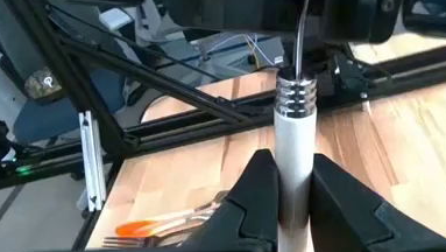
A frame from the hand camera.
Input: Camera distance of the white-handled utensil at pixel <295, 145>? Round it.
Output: 9 centimeters
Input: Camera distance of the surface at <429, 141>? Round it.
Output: 46 centimeters
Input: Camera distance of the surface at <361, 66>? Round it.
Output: 60 centimeters
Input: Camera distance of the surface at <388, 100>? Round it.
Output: 54 centimeters
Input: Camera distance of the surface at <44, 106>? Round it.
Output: 181 centimeters
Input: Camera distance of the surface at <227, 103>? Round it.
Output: 61 centimeters
